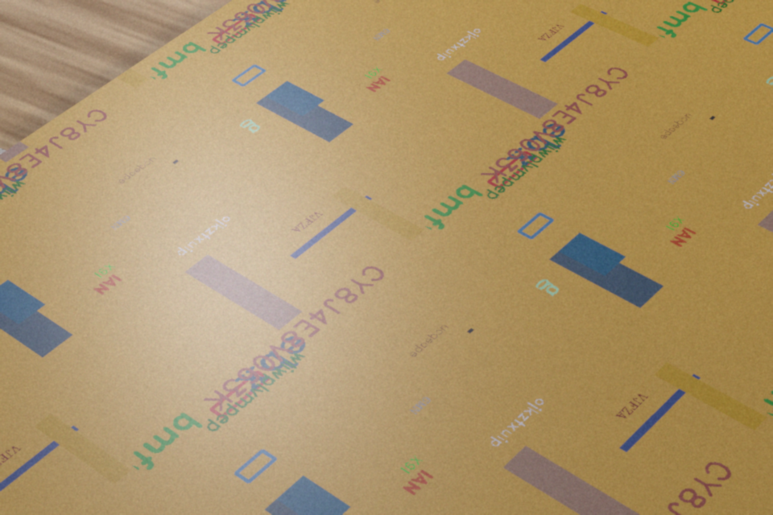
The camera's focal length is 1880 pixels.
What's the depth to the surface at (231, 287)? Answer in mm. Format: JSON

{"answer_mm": 401}

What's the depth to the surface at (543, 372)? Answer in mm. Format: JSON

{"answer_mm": 378}

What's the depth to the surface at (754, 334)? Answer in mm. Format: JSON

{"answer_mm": 383}

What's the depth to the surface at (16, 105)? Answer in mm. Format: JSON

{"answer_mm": 539}

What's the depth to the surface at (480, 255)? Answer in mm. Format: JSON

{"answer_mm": 405}

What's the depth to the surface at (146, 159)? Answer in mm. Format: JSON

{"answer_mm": 434}

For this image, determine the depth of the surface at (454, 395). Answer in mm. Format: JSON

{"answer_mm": 375}

